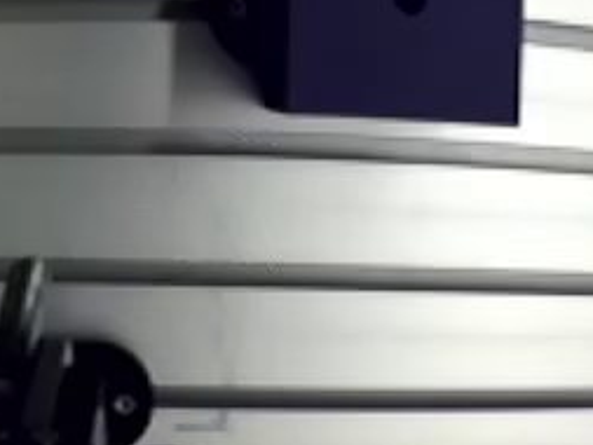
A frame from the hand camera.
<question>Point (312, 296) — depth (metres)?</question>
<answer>0.350 m</answer>
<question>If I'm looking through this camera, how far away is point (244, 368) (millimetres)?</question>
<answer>350 mm</answer>
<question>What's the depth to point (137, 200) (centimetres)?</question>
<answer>33.6 cm</answer>
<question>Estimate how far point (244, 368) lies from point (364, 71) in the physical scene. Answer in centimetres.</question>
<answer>13.8 cm</answer>
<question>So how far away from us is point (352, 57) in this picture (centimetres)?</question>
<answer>26.7 cm</answer>
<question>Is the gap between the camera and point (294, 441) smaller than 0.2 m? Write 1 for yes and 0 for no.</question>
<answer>0</answer>
